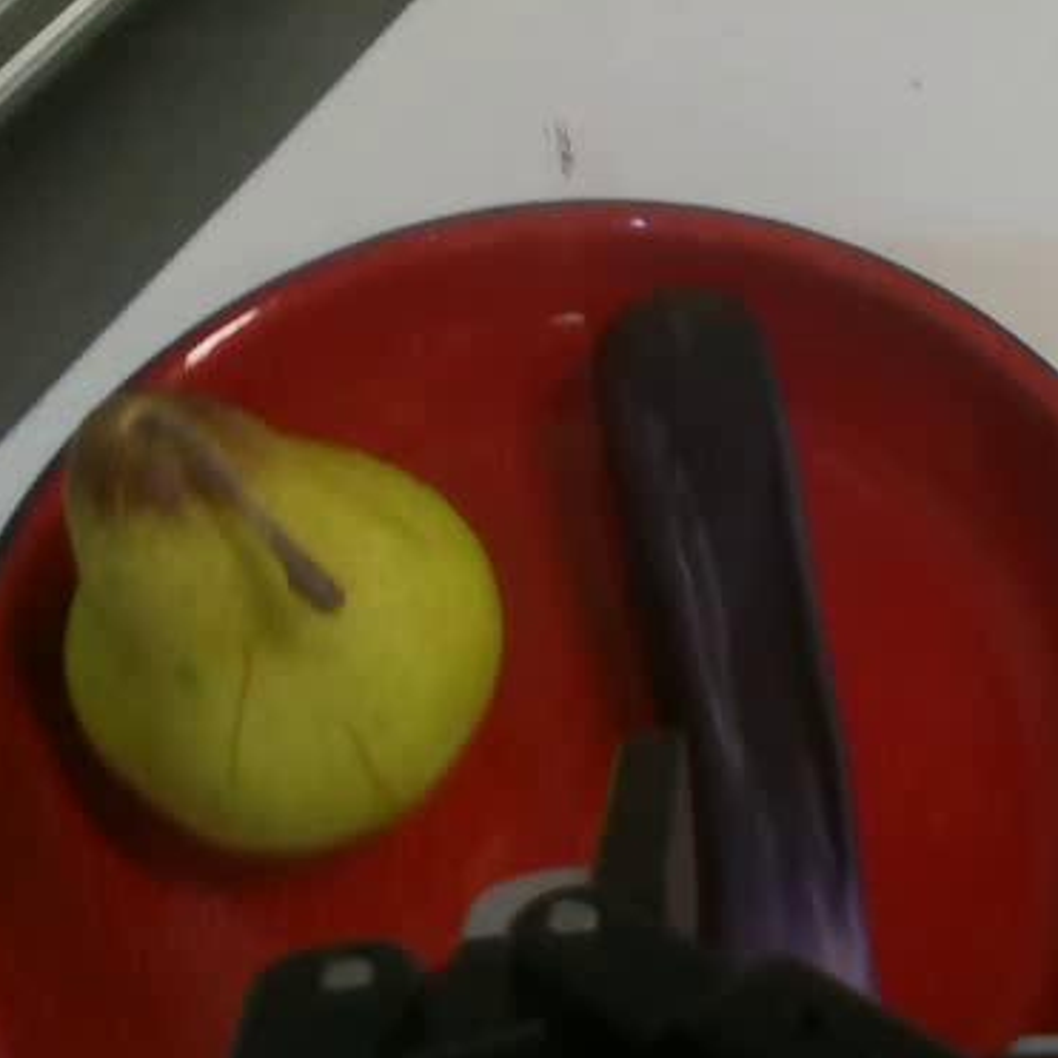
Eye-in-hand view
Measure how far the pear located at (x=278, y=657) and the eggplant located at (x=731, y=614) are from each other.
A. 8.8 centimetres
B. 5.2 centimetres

A

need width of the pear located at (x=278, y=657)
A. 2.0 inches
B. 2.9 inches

B

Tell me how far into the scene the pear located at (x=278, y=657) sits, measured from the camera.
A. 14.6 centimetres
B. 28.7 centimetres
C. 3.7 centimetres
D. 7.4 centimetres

B

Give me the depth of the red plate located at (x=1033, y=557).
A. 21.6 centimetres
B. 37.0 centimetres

B

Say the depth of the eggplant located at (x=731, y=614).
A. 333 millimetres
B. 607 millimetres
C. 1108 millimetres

A

